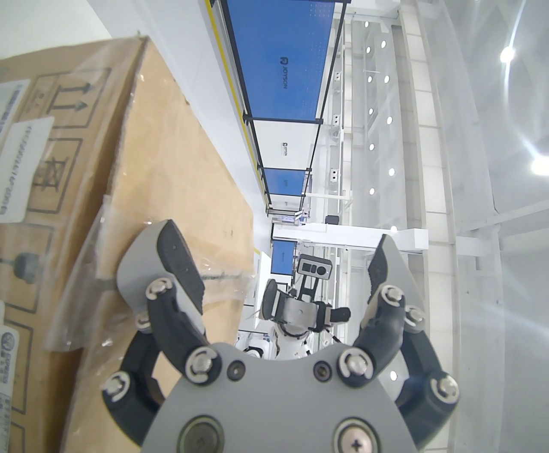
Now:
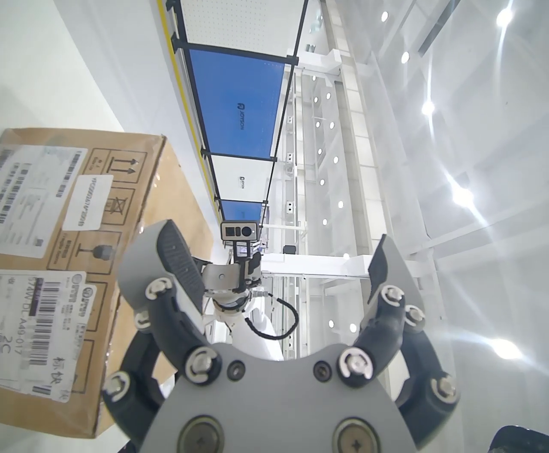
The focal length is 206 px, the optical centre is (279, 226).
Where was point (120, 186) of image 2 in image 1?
[62, 136]
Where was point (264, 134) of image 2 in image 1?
[309, 91]
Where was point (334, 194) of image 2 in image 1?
[385, 161]
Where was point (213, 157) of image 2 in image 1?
[256, 122]
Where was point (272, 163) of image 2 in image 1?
[317, 126]
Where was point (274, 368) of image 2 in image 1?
on the gripper
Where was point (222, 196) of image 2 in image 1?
[265, 164]
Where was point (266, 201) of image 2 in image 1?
[309, 169]
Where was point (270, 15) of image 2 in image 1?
out of view
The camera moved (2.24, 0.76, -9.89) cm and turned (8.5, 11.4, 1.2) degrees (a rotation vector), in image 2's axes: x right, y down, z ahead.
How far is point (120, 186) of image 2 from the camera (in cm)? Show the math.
Same point in image 1: (62, 136)
Lens distortion: too large to triangulate
Estimated depth ≈ 16.5 cm
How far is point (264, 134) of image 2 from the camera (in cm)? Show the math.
Same point in image 1: (309, 91)
Lens distortion: small
Without the rotation = (309, 91) rotated by (-8.5, -11.4, -1.2) degrees = (265, 132)
Shift in y = 132 - 134 = -2 px, too small to triangulate
Estimated depth ≈ 288.7 cm
